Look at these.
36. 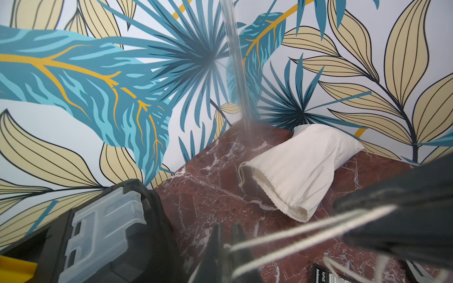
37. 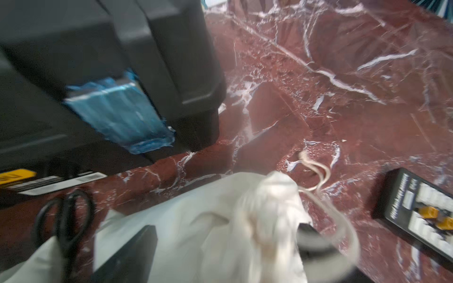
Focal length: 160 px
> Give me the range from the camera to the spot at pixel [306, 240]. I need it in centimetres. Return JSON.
{"value_cm": 8.5}
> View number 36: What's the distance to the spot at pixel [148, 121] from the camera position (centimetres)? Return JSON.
{"value_cm": 49.9}
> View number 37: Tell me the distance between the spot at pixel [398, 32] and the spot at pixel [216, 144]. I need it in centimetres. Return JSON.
{"value_cm": 42.9}
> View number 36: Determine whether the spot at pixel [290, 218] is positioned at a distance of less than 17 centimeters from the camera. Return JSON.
{"value": false}
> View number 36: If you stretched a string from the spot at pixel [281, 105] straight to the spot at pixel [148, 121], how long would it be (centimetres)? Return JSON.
{"value_cm": 49.8}
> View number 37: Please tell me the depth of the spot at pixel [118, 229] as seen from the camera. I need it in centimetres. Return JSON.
{"value_cm": 14.5}
